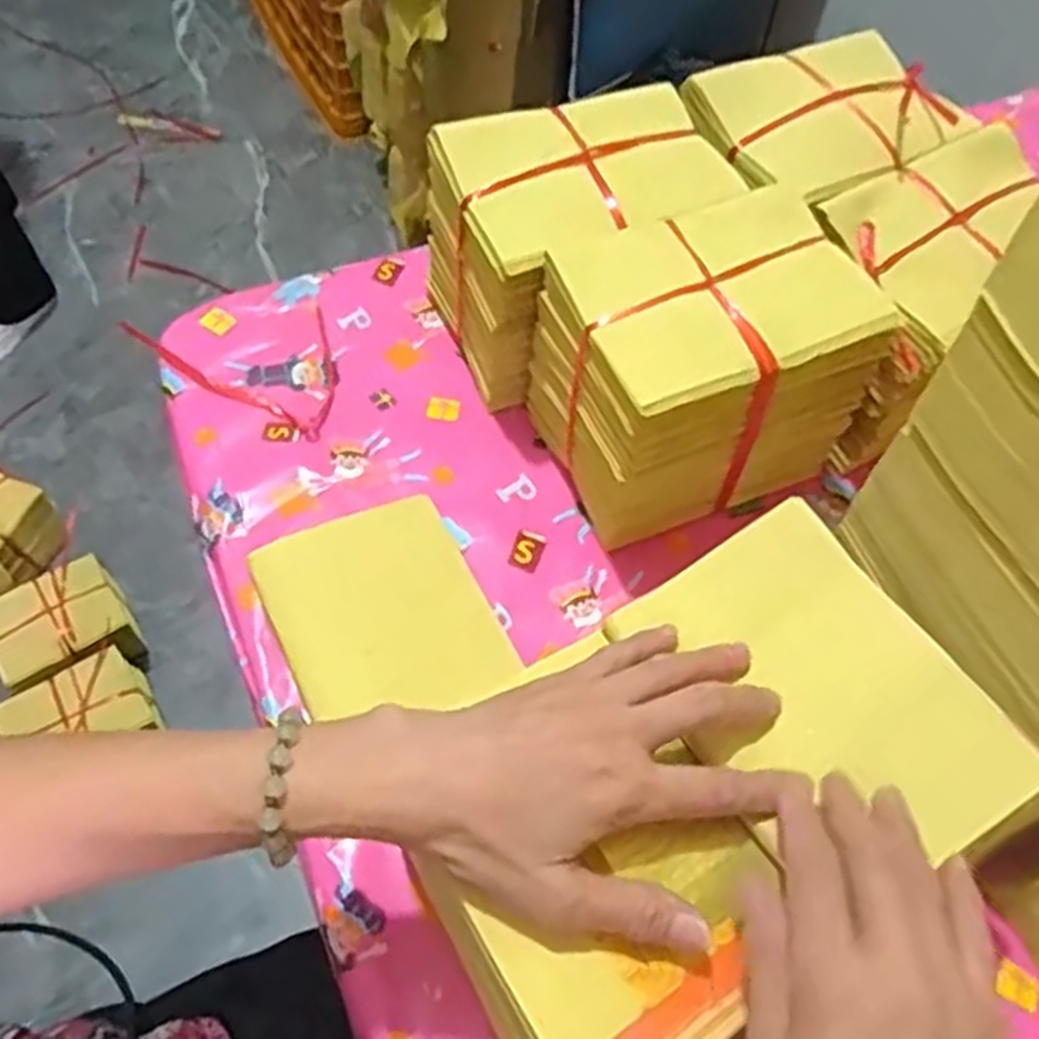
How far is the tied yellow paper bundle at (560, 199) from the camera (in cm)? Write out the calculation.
Edge pixels: (438, 309), (672, 85)
Actual size ≈ 21.3 cm
Apparent size = √((672 - 438)² + (309 - 85)²) = 324 px
Focal length ≈ 900 px
Distance = focal length × actual size / apparent size = 900 × 21.3 / 324 = 59.2 cm
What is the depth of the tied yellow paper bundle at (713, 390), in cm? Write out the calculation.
Edge pixels: (531, 421), (890, 299)
Actual size ≈ 22.6 cm
Apparent size = √((890 - 531)² + (421 - 299)²) = 379 px
Distance = focal length × actual size / apparent size = 900 × 22.6 / 379 = 53.7 cm
